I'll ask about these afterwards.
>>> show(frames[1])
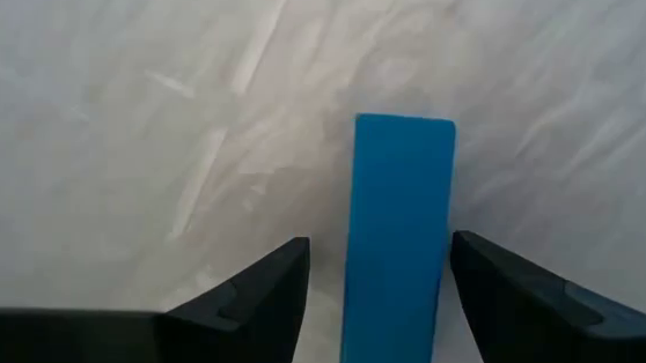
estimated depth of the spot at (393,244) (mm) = 93
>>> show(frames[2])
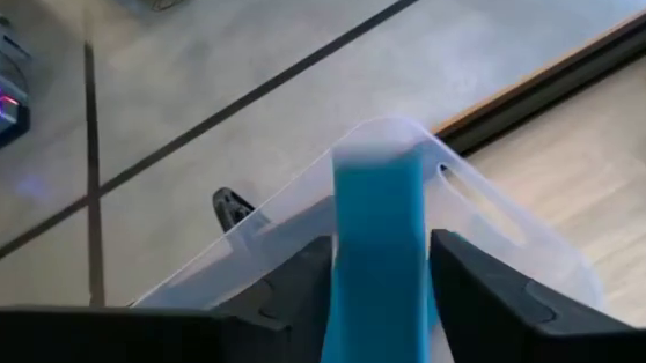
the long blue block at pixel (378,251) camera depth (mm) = 104
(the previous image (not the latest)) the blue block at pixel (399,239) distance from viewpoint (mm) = 93
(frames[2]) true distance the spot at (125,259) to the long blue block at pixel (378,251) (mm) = 1603
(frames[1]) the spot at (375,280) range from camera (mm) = 95
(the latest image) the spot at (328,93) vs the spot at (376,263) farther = spot at (328,93)
